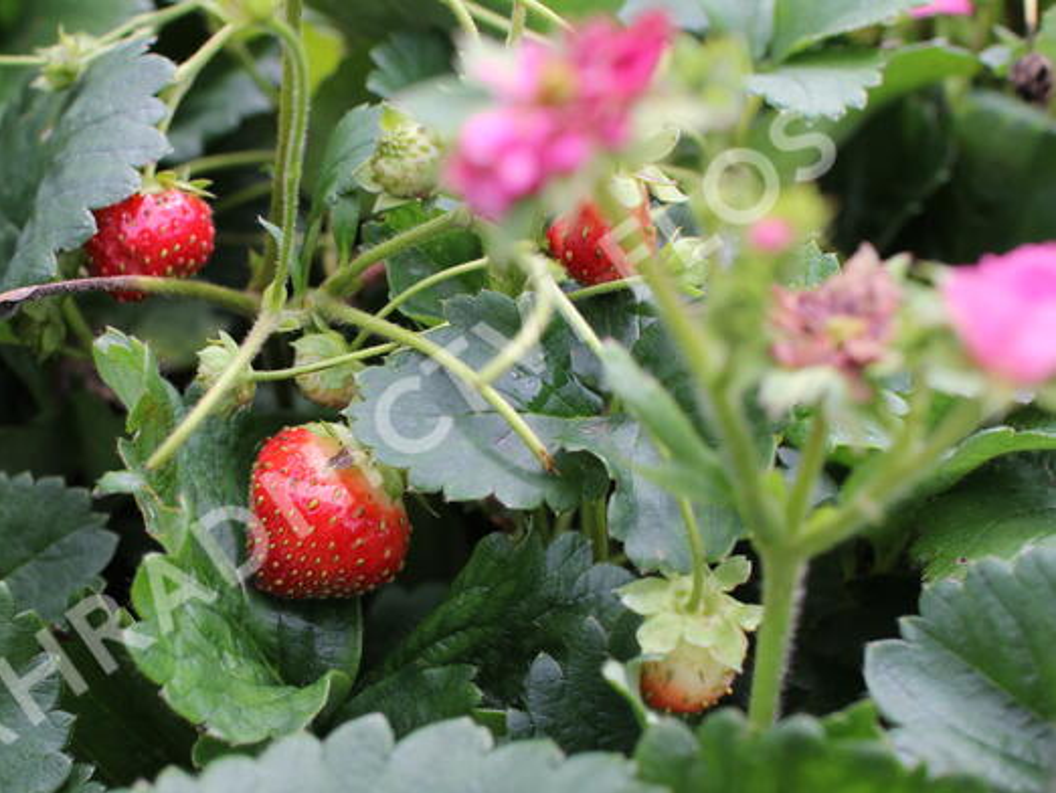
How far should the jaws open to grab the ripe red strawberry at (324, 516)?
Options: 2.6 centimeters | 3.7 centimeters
2.6 centimeters
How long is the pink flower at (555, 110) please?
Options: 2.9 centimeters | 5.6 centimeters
2.9 centimeters
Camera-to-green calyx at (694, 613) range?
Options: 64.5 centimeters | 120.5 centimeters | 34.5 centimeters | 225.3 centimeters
34.5 centimeters
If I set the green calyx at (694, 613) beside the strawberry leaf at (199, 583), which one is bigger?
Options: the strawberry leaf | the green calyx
the strawberry leaf
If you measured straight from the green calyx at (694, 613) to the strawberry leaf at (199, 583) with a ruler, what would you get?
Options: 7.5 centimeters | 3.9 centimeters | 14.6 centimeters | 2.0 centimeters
7.5 centimeters
